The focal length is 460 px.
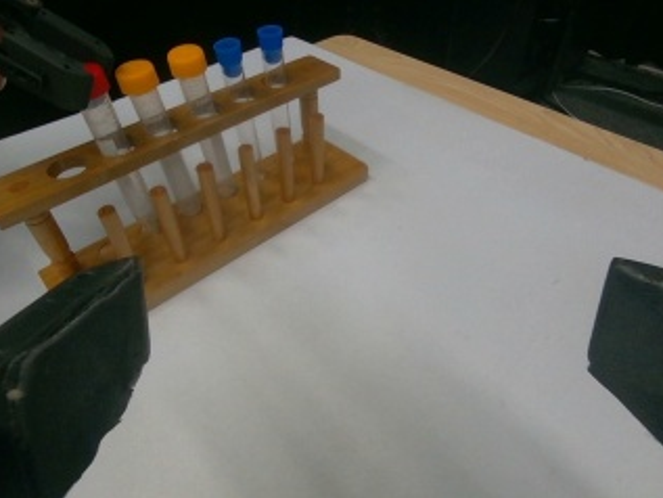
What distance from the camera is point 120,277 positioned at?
7.6cm

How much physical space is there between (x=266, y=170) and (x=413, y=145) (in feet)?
0.455

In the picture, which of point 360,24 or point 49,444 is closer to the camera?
point 49,444

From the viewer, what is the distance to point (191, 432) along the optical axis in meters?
0.230

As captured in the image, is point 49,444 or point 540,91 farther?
point 540,91

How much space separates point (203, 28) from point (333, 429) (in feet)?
3.610

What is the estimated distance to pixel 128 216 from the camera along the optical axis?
348 millimetres

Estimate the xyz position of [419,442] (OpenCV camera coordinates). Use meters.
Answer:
(0.043, 0.095, 0.225)

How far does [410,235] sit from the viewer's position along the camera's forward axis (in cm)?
33.0

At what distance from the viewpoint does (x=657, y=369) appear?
7.4cm

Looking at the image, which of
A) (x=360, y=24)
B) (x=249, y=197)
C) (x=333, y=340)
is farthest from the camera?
(x=360, y=24)

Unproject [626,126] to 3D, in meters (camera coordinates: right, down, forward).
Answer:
(1.012, -0.421, 1.572)

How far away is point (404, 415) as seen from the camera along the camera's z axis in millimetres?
235

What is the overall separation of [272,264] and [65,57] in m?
0.166

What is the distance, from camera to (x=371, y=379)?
0.818 ft

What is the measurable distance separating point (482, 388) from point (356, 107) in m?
0.315

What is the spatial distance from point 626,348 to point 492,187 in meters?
0.307

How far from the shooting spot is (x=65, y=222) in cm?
34.6

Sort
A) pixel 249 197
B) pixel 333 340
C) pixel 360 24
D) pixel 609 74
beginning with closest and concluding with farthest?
pixel 333 340, pixel 249 197, pixel 360 24, pixel 609 74

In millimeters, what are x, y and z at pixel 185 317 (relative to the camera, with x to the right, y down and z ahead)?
(-91, 42, 280)

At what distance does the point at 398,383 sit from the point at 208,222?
17.0cm

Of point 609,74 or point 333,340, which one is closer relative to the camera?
point 333,340

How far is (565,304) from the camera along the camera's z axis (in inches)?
11.17
